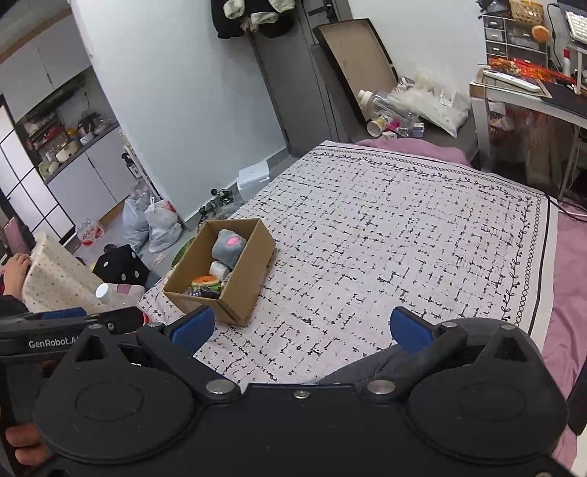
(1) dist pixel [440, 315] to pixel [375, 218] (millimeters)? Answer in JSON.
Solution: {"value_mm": 264}
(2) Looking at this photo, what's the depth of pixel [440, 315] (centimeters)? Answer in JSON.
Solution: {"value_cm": 37.0}
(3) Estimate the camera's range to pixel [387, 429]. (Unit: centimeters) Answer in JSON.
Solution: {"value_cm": 4.2}
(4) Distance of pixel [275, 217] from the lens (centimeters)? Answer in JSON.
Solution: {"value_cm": 67.6}
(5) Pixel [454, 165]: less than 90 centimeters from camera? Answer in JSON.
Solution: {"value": true}
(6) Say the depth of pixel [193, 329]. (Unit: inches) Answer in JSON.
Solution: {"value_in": 4.3}
